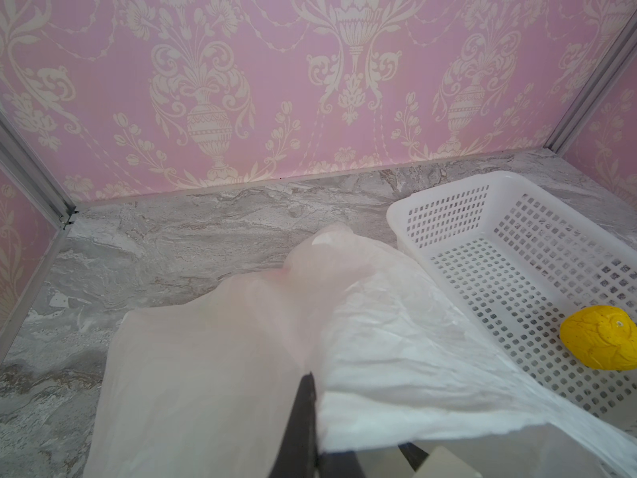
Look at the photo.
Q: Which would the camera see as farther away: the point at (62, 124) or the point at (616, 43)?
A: That would be the point at (616, 43).
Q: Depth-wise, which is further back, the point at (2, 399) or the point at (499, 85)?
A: That would be the point at (499, 85).
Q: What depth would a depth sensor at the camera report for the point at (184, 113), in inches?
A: About 19 inches.
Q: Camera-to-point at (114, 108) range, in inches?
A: About 18 inches.
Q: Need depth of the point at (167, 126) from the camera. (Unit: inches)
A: 20 inches from the camera.
